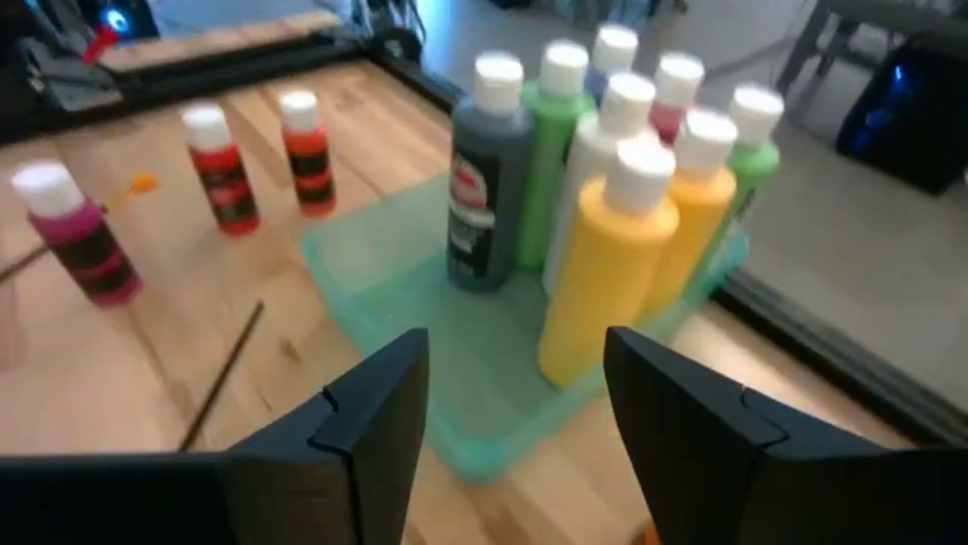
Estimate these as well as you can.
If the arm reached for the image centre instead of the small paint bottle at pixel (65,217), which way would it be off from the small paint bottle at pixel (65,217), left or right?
right

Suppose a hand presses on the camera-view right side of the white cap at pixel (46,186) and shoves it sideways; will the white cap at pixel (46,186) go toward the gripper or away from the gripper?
away from the gripper

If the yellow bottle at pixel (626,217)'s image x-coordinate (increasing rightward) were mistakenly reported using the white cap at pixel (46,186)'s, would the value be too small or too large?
too small

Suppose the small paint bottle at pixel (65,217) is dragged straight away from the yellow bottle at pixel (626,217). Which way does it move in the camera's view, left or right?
left

